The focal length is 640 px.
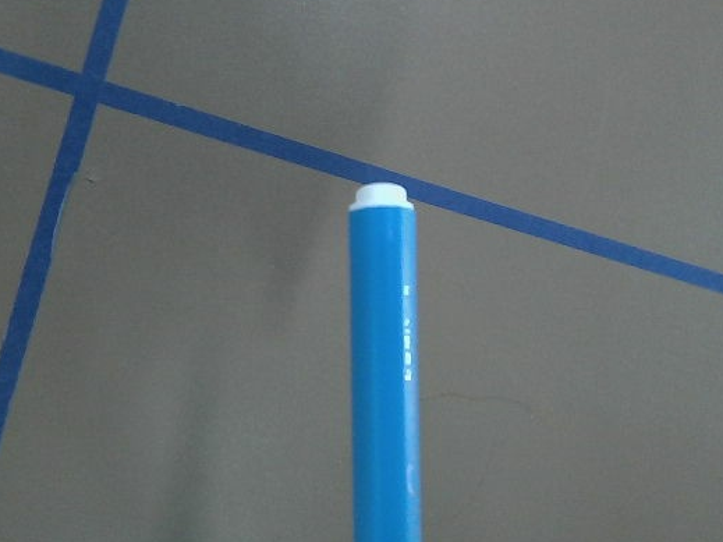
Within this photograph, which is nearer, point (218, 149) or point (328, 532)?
point (218, 149)

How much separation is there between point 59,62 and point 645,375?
331 mm

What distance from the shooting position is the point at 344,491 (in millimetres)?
319

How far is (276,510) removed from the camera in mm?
311

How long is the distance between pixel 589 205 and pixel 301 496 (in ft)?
0.681

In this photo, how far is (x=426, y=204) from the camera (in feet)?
1.039

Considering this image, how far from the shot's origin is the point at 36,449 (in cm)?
28.1

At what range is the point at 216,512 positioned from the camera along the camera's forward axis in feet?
0.996

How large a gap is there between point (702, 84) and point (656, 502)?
22.9 cm

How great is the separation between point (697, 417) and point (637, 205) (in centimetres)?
12.5

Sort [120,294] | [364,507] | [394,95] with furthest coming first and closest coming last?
1. [394,95]
2. [120,294]
3. [364,507]

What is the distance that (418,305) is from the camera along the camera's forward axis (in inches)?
12.61

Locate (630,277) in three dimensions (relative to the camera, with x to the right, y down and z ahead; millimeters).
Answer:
(142, 4, 348)

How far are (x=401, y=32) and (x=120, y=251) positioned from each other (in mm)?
166

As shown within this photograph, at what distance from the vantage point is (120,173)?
0.280 metres

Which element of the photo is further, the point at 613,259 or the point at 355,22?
the point at 613,259

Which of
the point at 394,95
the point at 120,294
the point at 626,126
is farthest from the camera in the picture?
the point at 626,126

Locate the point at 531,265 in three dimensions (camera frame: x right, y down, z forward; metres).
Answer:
(0.087, -0.003, 0.333)

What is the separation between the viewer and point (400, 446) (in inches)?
5.38

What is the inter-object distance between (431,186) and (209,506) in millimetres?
187

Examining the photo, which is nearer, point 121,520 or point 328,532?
point 121,520

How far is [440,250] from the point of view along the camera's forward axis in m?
0.321

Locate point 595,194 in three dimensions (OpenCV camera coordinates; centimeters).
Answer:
(12.1, -4.0, 33.9)
